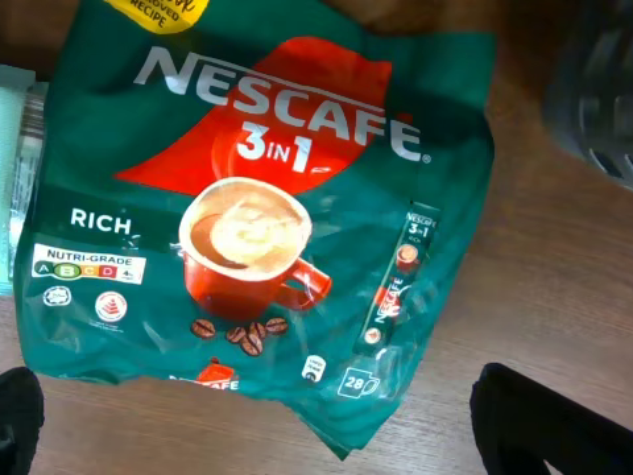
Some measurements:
In gripper coordinates, the offset from the fingertips to the green Nescafe coffee packet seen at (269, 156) is 0.002 m right, 0.024 m up and 0.106 m forward.
